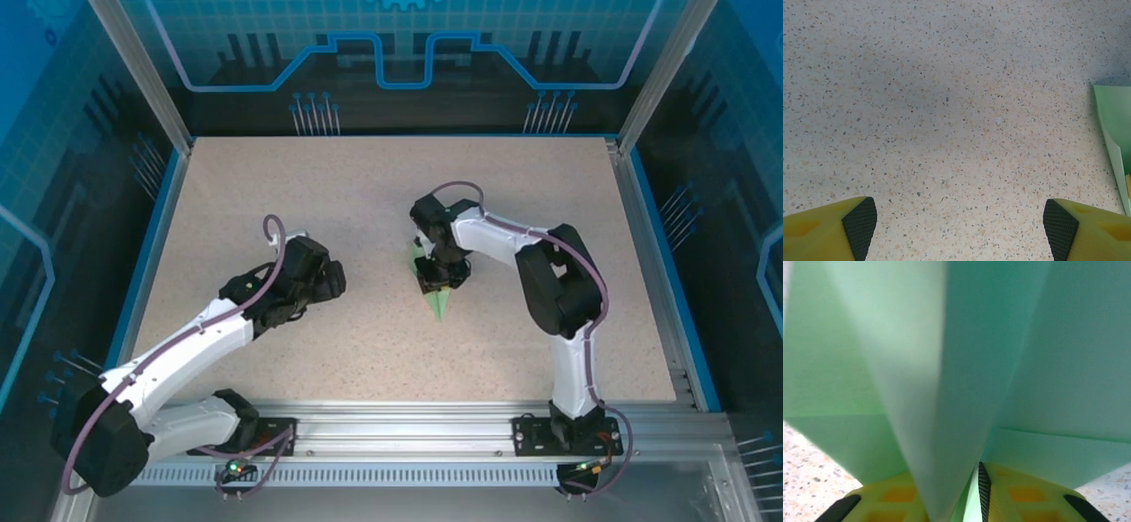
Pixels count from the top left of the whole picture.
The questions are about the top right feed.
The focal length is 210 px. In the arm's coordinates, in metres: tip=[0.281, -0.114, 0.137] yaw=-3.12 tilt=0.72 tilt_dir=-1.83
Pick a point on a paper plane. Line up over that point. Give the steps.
Paper plane: pixel (1115, 125)
Spot straight below the gripper: (930, 189)
Offset right in the picture ≈ 0.240 m
Offset up in the picture ≈ 0.080 m
Picture right, in the arm's axes = (cos(yaw), sin(yaw)) = (cos(-3.12), sin(-3.12)) = (-1.000, -0.022)
Picture up, in the arm's axes = (-sin(yaw), cos(yaw)) = (0.022, -1.000)
Move = offset right × picture right + offset up × picture up = 0.240 × (-1.000, -0.022) + 0.080 × (0.022, -1.000) = (-0.238, -0.085) m
New position = tip + move = (0.281, -0.114) + (-0.238, -0.085) = (0.043, -0.199) m
Length of the move = √((-0.238)² + (-0.085)²) = 0.253 m
Lined up to begin with (within 0.02 m)? 0.253 ≥ 0.02, so no
